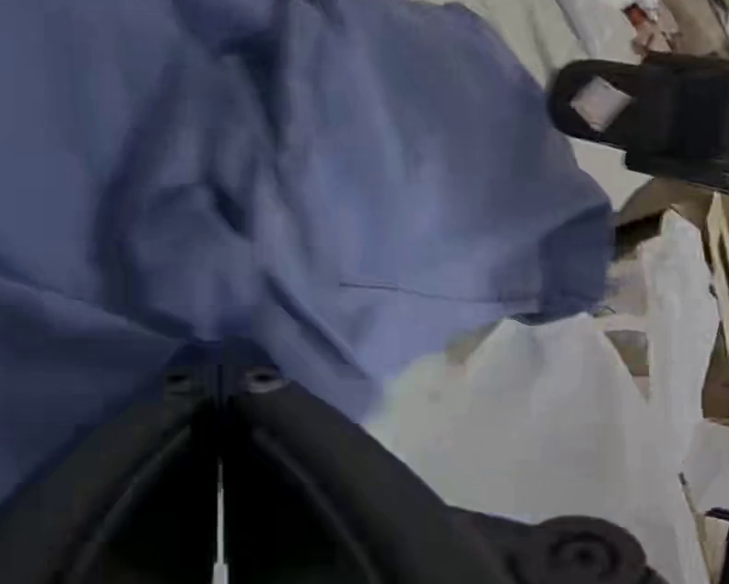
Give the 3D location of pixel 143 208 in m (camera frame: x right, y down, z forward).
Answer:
(-0.053, -0.019, 0.118)

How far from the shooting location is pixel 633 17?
95.1 centimetres

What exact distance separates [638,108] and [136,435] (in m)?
0.217

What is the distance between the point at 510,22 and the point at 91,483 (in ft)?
1.408

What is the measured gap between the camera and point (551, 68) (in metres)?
0.420

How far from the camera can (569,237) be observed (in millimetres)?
247

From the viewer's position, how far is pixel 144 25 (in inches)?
5.02

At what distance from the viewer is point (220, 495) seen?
9.9 centimetres

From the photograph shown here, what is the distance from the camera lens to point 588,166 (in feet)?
1.429

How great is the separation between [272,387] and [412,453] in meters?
0.122

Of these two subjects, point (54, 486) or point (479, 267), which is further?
point (479, 267)

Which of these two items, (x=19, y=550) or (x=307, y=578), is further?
(x=307, y=578)

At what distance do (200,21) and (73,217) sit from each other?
7.8 cm

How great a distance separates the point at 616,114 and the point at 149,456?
21.6 cm

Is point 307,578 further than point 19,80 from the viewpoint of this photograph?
No

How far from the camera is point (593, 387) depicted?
0.954 feet

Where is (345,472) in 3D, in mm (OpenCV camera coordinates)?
(-2, 26, 76)

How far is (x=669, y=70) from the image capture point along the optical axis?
0.191 m

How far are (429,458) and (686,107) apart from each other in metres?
0.170

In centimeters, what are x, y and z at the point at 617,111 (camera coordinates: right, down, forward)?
(11.3, -6.8, 20.7)

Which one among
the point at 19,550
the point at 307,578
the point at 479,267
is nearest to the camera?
the point at 19,550

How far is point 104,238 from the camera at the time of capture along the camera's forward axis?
0.371 ft

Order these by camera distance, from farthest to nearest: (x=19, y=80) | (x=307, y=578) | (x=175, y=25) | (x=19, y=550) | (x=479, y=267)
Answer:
(x=479, y=267) > (x=175, y=25) > (x=19, y=80) > (x=307, y=578) > (x=19, y=550)
